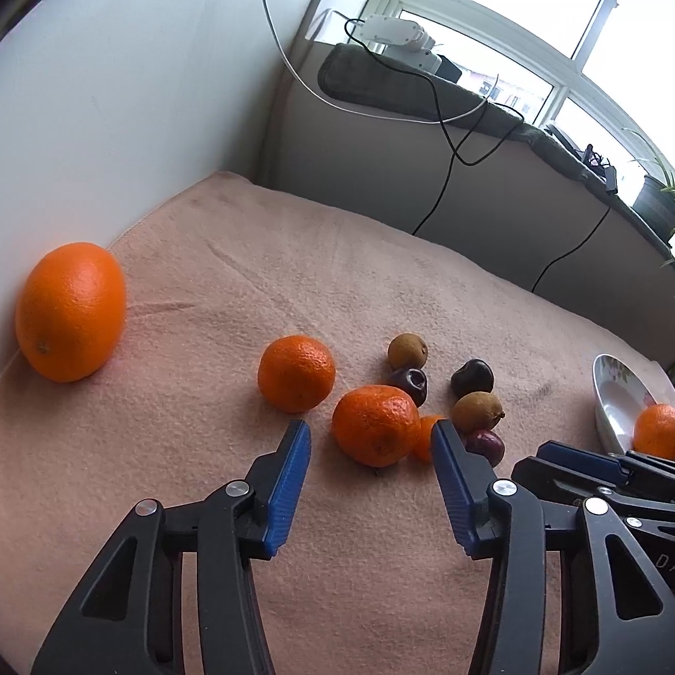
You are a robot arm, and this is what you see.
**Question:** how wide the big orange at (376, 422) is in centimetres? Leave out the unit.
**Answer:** 3.9

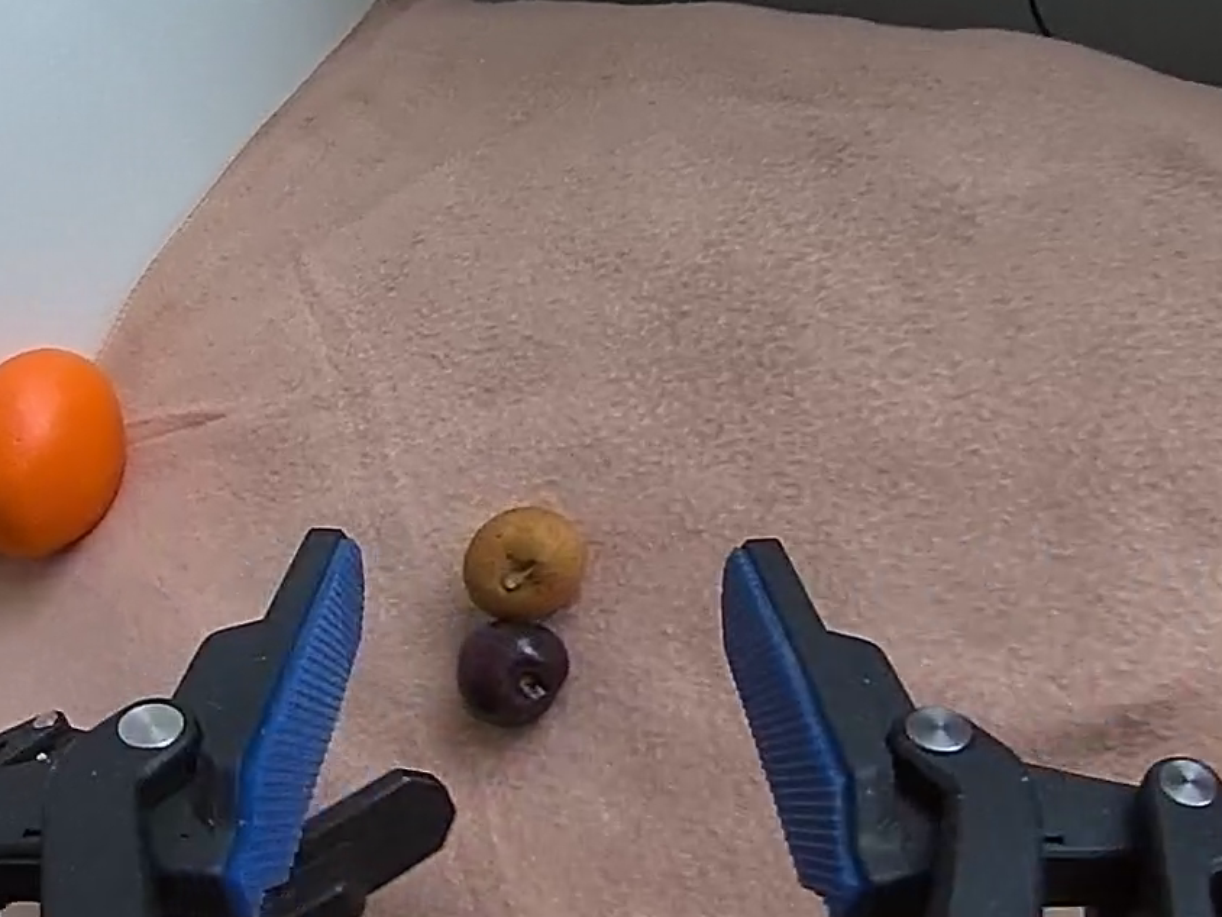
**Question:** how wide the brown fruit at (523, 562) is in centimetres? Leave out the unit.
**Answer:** 2.6

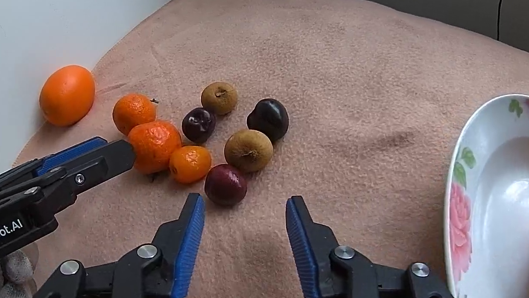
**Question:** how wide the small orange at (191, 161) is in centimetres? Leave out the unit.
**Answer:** 2.7

